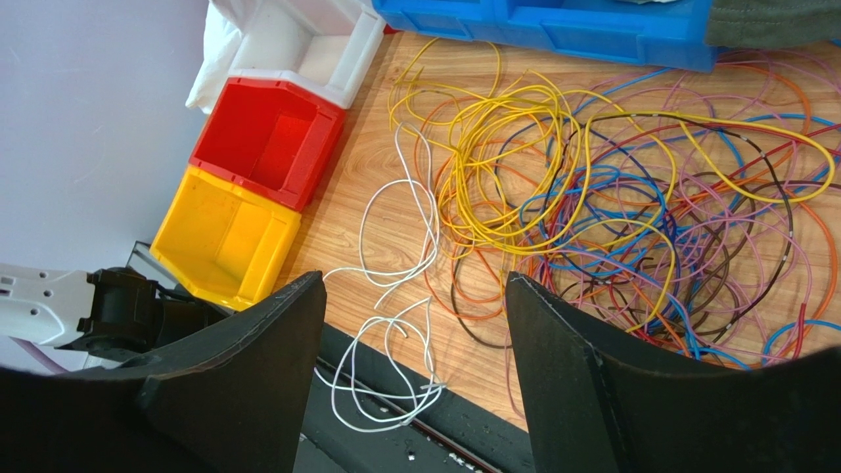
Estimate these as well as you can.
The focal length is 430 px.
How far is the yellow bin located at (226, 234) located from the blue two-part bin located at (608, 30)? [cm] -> 49.9 centimeters.
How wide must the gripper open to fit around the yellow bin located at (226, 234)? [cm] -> 12.1 centimeters.
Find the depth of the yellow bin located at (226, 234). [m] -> 0.569 meters.
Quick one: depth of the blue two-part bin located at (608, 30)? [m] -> 0.276 meters.
